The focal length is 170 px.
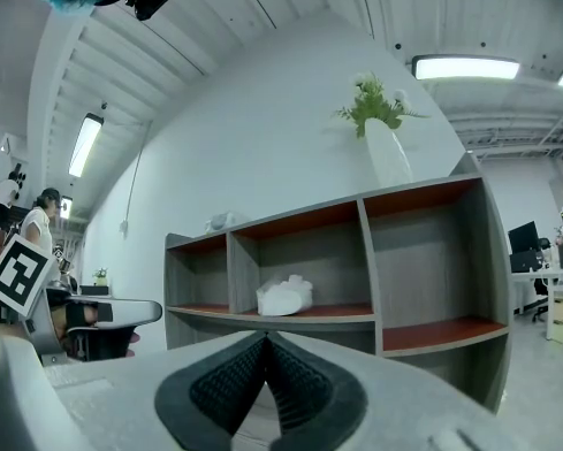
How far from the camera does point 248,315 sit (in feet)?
1.108

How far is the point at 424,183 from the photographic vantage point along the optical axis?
258mm

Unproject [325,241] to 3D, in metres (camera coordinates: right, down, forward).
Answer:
(0.112, 0.039, 0.438)

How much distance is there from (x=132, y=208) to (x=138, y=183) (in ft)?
0.692

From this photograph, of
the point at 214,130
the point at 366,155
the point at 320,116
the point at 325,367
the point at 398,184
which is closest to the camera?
the point at 325,367

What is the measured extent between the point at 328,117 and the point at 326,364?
64.2 centimetres

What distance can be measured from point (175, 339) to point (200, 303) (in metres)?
0.160

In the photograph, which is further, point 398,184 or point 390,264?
point 390,264

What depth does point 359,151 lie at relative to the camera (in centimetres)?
46.1

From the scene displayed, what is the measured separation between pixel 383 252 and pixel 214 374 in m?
0.414

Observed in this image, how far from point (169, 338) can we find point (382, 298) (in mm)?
646

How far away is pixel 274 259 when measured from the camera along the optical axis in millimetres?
486

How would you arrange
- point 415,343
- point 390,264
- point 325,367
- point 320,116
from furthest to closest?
point 320,116 > point 390,264 > point 415,343 > point 325,367

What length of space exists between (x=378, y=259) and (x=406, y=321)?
15.9 cm

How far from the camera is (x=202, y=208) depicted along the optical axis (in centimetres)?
67.9

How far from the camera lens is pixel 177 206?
2.519ft

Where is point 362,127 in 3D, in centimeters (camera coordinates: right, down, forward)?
(20.3, -25.3, 40.2)

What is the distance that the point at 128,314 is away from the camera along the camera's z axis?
0.122m

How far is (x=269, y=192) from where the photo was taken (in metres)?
0.550

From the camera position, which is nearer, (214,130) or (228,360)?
(228,360)

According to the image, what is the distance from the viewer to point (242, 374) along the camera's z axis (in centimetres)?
7.0

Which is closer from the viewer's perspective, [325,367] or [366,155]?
[325,367]

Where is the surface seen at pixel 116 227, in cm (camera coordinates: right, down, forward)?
(-148.6, -3.3, 121.3)
